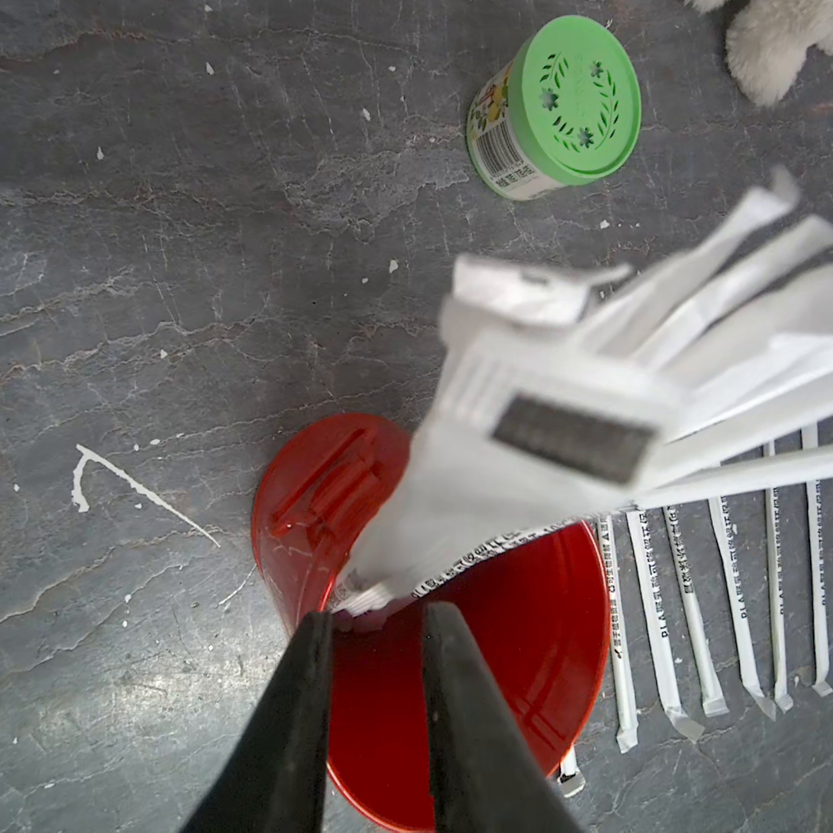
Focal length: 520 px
Sideways bump of the green-lidded jar near (558, 110) with the gripper: leading edge is right or left, camera view?
a) right b) left
Answer: a
Which half of the picture (right or left) would you mask so that the green-lidded jar near (558, 110) disappears?
a) right b) left
Answer: a
